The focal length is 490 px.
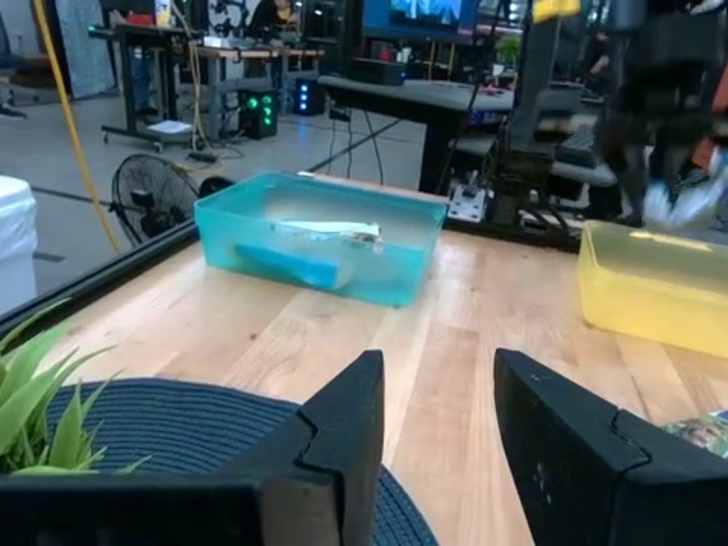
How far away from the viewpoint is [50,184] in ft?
9.831

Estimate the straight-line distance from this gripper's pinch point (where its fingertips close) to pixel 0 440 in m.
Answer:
0.109

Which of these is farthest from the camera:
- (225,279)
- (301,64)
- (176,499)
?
(301,64)

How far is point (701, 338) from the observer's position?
472 mm

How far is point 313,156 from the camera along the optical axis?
12.208 ft

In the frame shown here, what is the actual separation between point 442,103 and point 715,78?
77.3 centimetres

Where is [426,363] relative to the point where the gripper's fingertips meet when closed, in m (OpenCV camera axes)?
(0.039, 0.058, 0.314)

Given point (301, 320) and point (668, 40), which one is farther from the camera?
point (301, 320)

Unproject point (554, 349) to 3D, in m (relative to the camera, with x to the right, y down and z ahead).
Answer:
(0.183, 0.074, 0.461)

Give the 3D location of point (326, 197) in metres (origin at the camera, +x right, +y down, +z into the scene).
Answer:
(-0.051, -0.105, 0.695)

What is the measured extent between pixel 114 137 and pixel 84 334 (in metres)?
4.239

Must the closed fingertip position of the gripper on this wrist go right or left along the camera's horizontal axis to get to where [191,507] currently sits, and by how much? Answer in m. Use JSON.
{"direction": "left", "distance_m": 0.028}

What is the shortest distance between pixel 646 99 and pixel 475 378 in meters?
0.258

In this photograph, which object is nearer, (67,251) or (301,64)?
(67,251)

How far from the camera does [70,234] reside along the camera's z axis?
2.509m

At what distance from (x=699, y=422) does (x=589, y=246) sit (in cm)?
25.3

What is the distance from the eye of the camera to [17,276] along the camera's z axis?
1.424 metres

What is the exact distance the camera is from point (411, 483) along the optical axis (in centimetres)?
30.6

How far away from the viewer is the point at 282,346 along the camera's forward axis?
1.404ft

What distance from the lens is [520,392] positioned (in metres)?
0.087

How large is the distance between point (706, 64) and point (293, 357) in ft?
1.234

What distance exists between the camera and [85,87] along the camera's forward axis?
4545 millimetres

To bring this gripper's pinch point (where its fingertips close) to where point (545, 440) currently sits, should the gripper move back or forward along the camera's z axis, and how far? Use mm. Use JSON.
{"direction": "back", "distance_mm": 31}

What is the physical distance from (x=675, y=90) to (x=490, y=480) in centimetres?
31.4

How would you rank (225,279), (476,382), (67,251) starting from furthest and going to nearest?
(67,251), (225,279), (476,382)

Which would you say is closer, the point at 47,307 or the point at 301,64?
the point at 47,307

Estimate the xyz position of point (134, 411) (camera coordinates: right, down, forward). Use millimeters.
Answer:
(-153, 93, 334)
